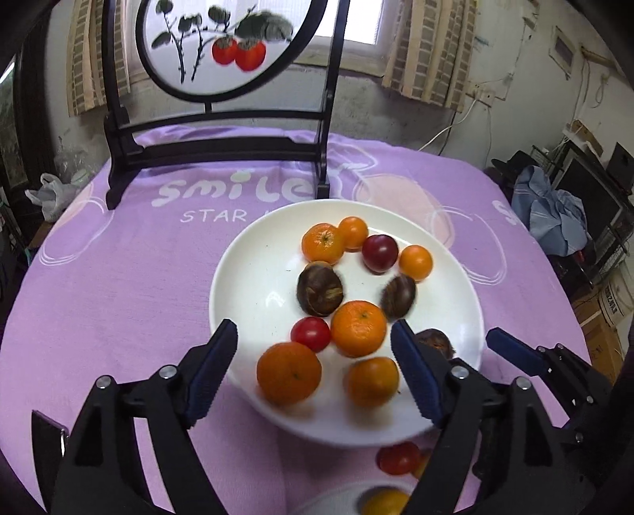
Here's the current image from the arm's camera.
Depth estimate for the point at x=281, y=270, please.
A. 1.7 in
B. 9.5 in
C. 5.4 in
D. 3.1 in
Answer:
B
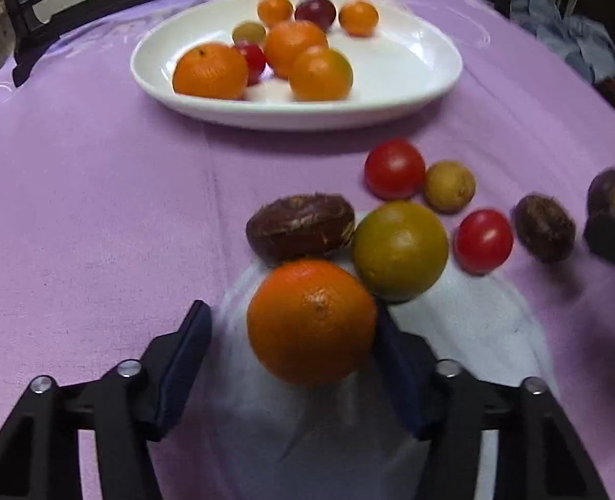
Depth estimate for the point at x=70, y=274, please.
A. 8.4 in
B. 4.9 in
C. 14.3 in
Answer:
B
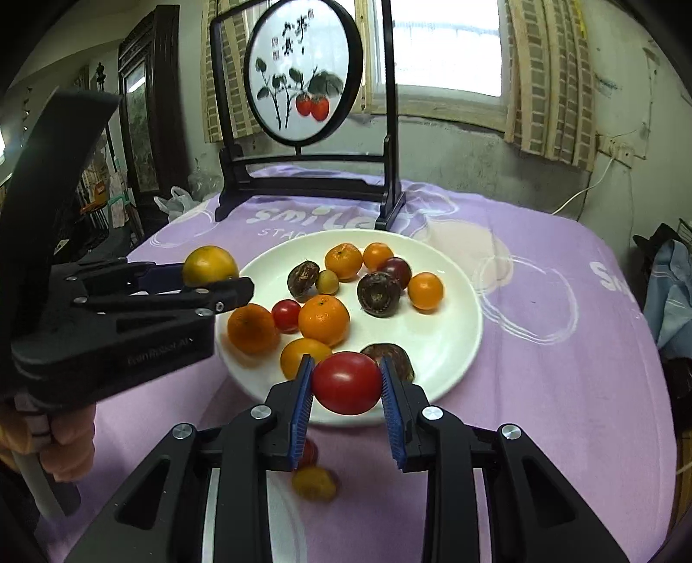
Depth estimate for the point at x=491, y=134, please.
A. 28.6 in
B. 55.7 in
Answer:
A
